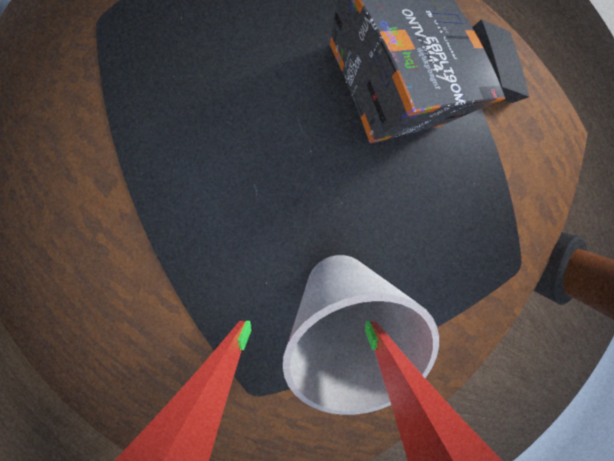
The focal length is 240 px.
Prompt: If you measured from the camera, would the point at [315, 87] or the box located at [410, 61] be closer?
Response: the box located at [410, 61]

Prompt: what is distance of the block located at [503, 60] to the camera
Report lengths in centimetres. Round it.
Response: 13cm

Prompt: The cup located at [341, 342]: less than 10cm from camera? True or false?
Response: false

Prompt: What's the length of the vector from the cup located at [341, 342] to the box located at [410, 61] (centimetres)? Round it.
Response: 17cm

Prompt: camera to the point at [194, 317] distance pls
Report lengths in centimetres. Round it.
Response: 19cm

Prompt: Report the depth value at the point at [180, 107]. Report lengths in centimetres. Round it.
Response: 16cm

